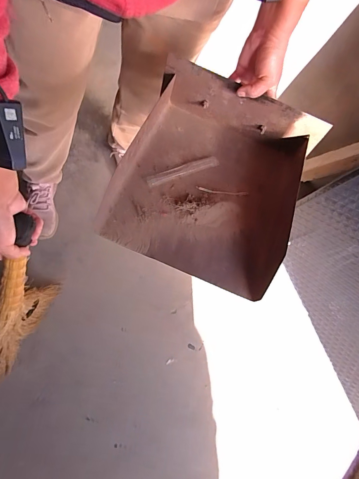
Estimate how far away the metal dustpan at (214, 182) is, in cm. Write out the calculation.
Opposite edges: (269, 97), (191, 275)
True span ~ 30.3 cm
Span in the image = sqrt((269 - 191)**2 + (275 - 97)**2) = 194 px
Focal length ~ 320 px
Distance from the camera = focal length * true span / span in the image = 320 * 30.3 / 194 = 50.0 cm
